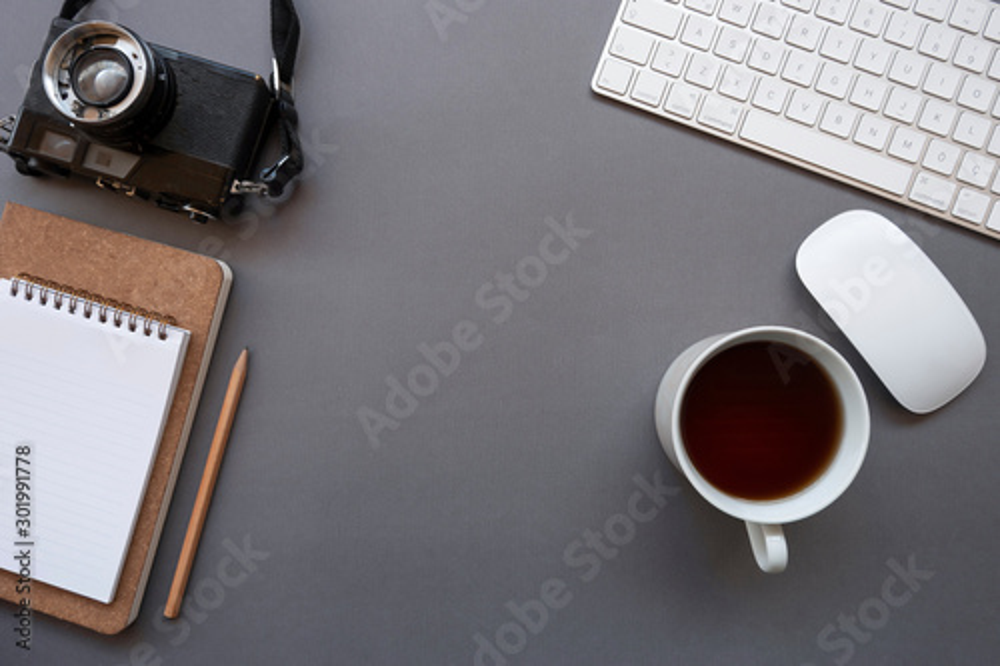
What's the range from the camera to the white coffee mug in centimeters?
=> 39.4 centimeters
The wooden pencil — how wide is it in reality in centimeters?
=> 0.8 centimeters
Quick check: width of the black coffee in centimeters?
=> 7.3 centimeters
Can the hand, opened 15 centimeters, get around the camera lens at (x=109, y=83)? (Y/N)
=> Y
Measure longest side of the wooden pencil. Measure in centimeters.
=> 13.4 centimeters
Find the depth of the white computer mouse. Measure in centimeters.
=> 43.0 centimeters
